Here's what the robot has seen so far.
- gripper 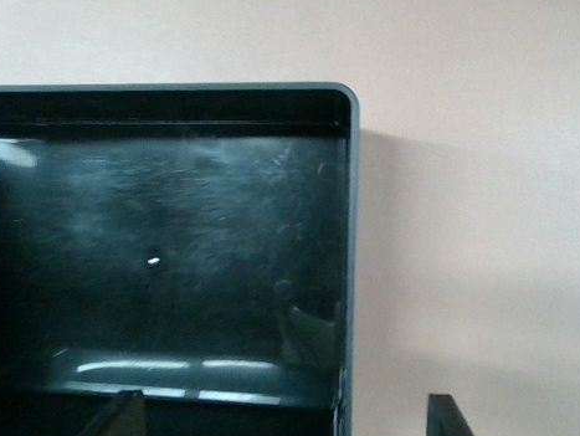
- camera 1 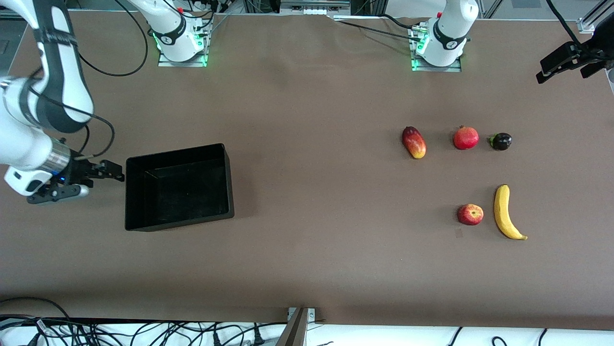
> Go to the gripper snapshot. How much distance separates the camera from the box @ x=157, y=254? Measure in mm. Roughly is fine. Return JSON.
{"value_mm": 375}
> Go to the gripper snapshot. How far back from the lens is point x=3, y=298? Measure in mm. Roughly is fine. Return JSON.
{"value_mm": 398}
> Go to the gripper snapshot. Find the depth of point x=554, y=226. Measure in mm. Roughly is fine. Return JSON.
{"value_mm": 339}
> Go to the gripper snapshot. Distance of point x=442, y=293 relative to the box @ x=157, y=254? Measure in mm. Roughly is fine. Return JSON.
{"value_mm": 220}
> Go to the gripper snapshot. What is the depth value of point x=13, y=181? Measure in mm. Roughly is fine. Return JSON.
{"value_mm": 386}
